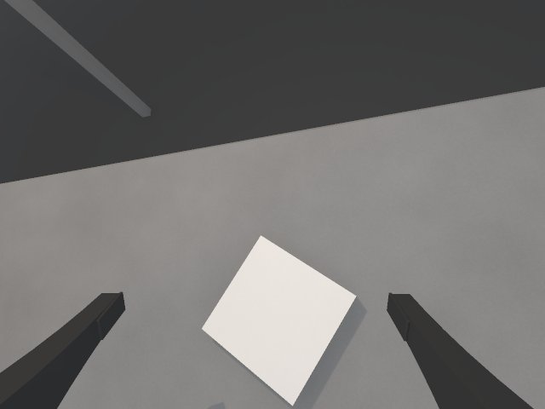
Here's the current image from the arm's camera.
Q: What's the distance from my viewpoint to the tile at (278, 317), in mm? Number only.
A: 126
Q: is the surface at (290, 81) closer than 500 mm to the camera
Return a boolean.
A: False
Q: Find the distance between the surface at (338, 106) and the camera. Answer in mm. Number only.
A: 1142
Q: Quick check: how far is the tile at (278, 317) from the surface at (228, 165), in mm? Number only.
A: 77
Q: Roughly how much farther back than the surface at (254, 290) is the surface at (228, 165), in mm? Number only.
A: 28
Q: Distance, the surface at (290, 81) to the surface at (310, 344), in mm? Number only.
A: 1233
